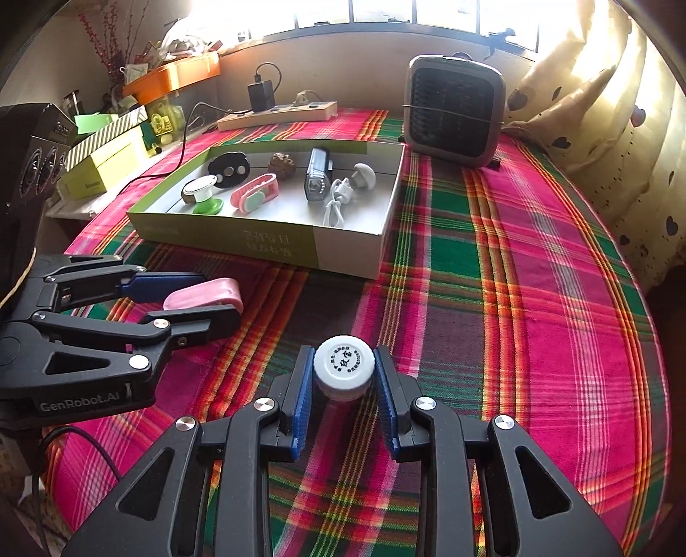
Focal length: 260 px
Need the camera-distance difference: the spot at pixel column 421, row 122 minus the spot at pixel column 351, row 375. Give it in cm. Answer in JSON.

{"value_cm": 14.8}

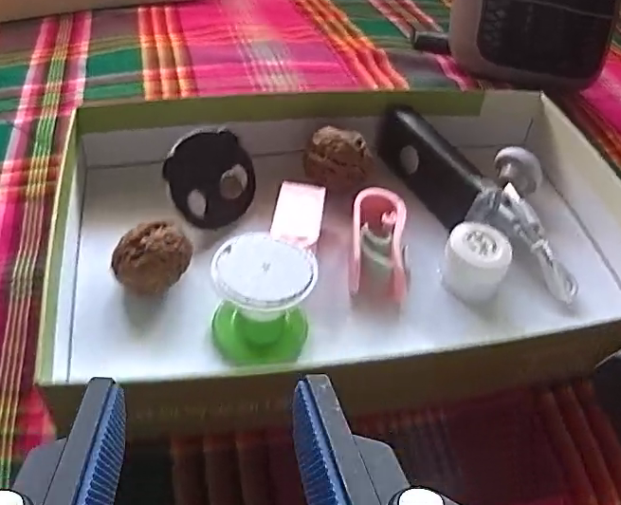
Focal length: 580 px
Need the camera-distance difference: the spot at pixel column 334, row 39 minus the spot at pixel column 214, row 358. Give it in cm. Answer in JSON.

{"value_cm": 19.9}

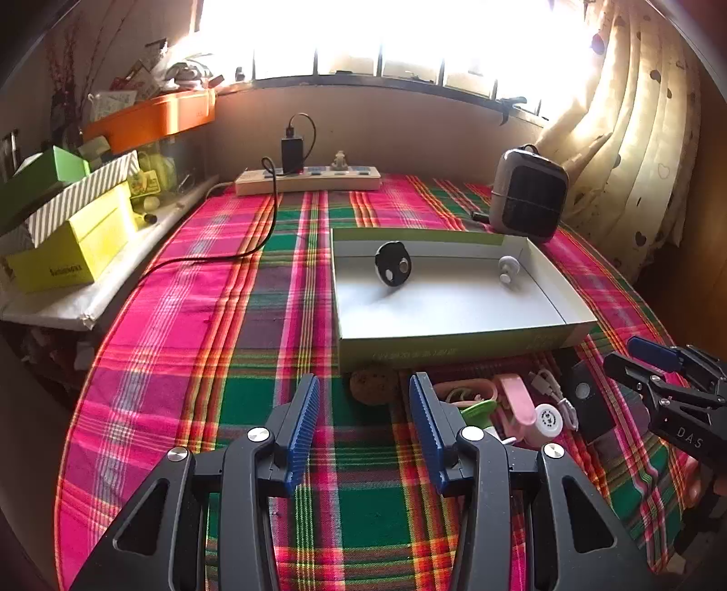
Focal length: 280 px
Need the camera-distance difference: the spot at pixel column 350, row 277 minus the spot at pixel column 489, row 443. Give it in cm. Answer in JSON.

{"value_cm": 19.7}

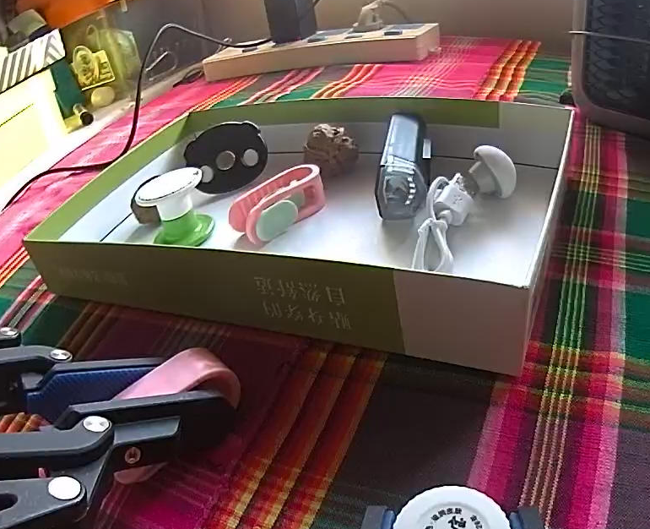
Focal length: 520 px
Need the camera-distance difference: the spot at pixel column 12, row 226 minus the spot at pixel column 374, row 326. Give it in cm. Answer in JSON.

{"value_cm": 22.5}

